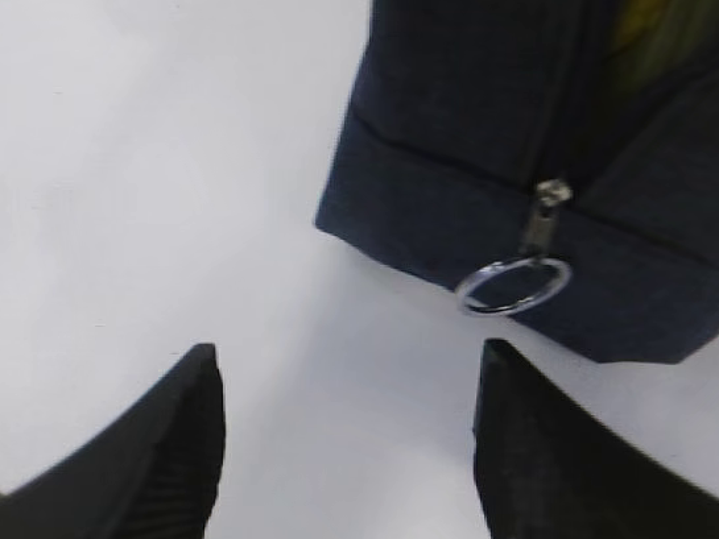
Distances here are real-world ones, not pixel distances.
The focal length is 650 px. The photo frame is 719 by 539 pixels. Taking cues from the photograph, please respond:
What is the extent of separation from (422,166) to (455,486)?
116 millimetres

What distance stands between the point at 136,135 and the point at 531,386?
242 millimetres

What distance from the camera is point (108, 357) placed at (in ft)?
0.806

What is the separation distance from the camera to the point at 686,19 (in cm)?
9.8

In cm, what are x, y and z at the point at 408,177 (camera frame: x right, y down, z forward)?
(1.2, -2.3, 15.8)

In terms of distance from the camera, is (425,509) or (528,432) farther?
(425,509)

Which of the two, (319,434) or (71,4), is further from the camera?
(71,4)

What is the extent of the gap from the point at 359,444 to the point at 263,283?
0.071m

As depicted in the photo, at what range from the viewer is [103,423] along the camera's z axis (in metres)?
0.236

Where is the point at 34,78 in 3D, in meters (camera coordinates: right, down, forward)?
(-0.157, -0.093, 0.312)

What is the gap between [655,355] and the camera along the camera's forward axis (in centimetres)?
19.4

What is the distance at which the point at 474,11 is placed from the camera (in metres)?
0.111

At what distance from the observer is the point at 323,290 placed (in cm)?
24.7

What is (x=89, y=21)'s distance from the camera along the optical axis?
0.321 metres

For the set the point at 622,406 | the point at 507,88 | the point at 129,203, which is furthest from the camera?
the point at 129,203

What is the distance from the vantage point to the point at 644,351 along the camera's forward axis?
0.636 feet

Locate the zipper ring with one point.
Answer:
(513, 286)

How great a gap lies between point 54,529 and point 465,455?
0.170 m
